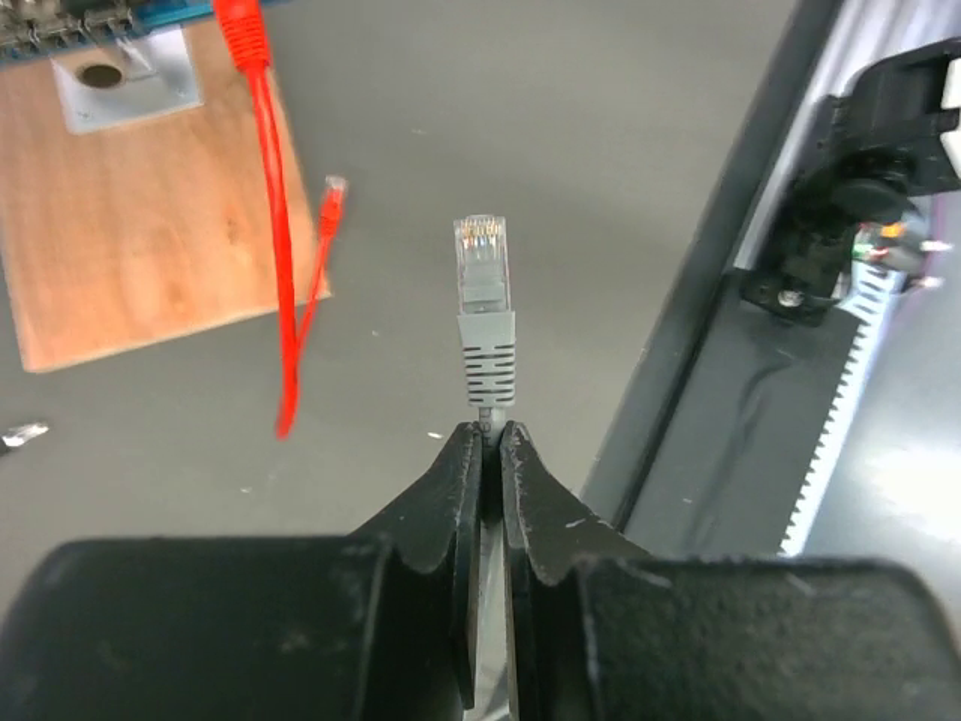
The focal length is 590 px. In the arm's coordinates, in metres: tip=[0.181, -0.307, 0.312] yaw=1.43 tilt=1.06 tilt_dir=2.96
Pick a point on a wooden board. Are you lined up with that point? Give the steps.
Wooden board: at (138, 224)
Where the gripper would land, going straight down: (472, 461)
Gap right in the image ≈ -0.252 m
Gap up in the image ≈ 0.174 m
Image right, in the arm's axes = (cos(yaw), sin(yaw)) = (cos(1.43), sin(1.43)) = (0.140, 0.990)
Image up, in the arm's axes = (-sin(yaw), cos(yaw)) = (-0.990, 0.140)
Move = gap right · image right + gap up · image up = -0.252 · (0.140, 0.990) + 0.174 · (-0.990, 0.140) = (-0.208, -0.225) m
Goal = tip + move = (0.181, -0.307) + (-0.208, -0.225) = (-0.027, -0.532) m
Length of the move = √((-0.208)² + (-0.225)²) = 0.306 m
Lined up (within 0.02 m)? 0.306 ≥ 0.02, so no
